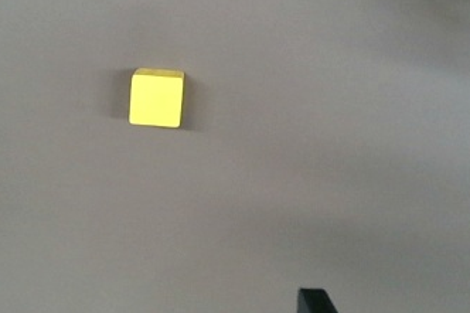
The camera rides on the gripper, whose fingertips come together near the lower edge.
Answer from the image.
Input: How far the fingers are from the yellow block (mm)?
Output: 373
